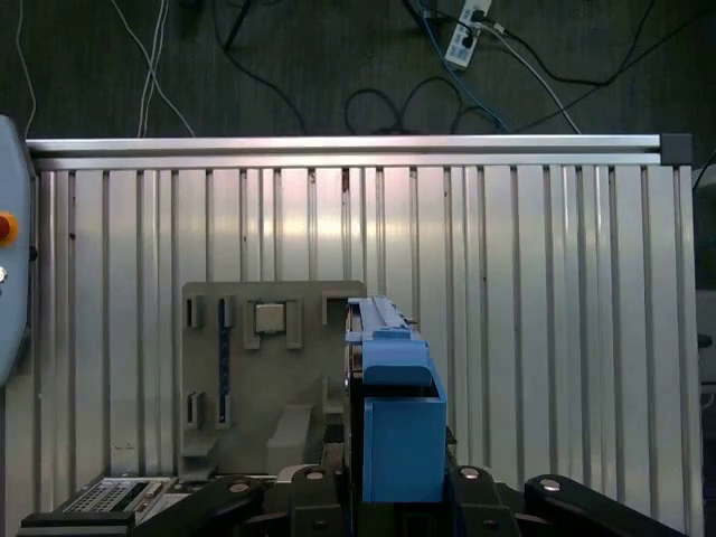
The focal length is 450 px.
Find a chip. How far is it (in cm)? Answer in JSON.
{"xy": [269, 318], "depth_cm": 49.8}
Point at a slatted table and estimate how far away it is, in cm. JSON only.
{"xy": [537, 280], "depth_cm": 52.5}
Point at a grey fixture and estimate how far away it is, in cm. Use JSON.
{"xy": [242, 393], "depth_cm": 50.4}
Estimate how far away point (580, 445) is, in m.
0.520
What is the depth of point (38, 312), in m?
0.508
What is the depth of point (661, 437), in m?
0.523
